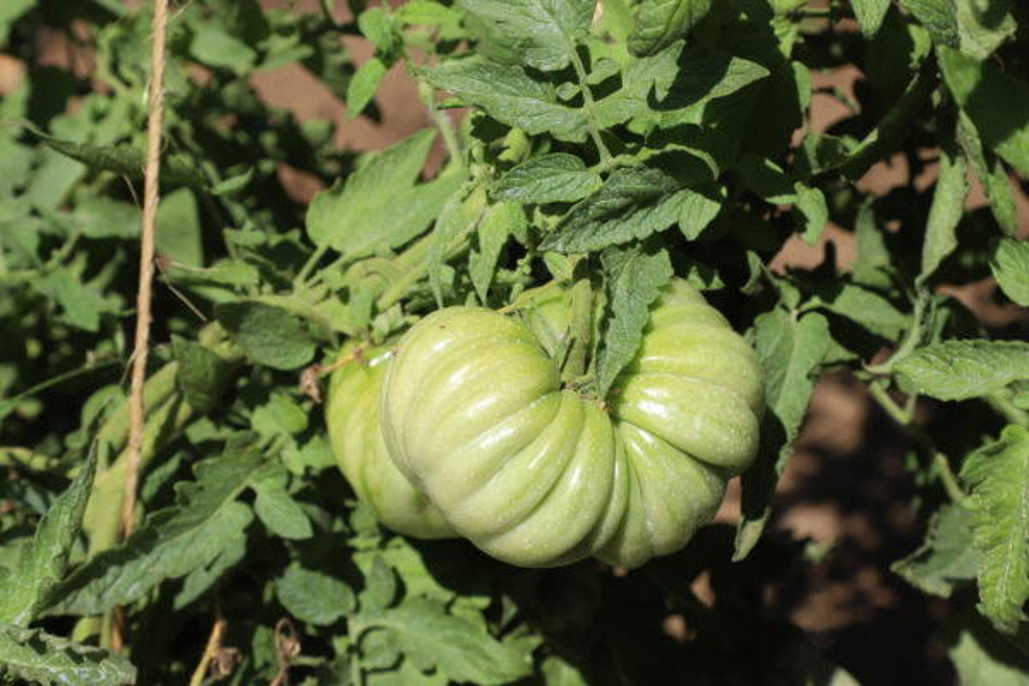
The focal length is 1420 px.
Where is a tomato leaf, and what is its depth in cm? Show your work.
Position in the image: (784, 409)
Endpoints: (743, 558), (800, 318)
Apparent span = √((800 − 743)² + (558 − 318)²) = 247 px
Actual span ≈ 8.0 cm
Depth = focal length × actual span / apparent span = 1420 × 8.0 / 247 = 46.0 cm
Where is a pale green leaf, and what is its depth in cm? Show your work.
Position in the image: (168, 541)
Endpoints: (52, 613), (259, 467)
Apparent span = √((259 − 52)² + (613 − 467)²) = 253 px
Actual span ≈ 8.5 cm
Depth = focal length × actual span / apparent span = 1420 × 8.5 / 253 = 47.7 cm
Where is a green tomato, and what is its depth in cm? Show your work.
Position in the image: (568, 438)
Endpoints: (386, 434), (757, 431)
Apparent span = √((757 − 386)² + (434 − 431)²) = 371 px
Actual span ≈ 10.5 cm
Depth = focal length × actual span / apparent span = 1420 × 10.5 / 371 = 40.2 cm
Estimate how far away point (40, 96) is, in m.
0.658
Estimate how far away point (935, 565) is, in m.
0.515
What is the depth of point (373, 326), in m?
0.481
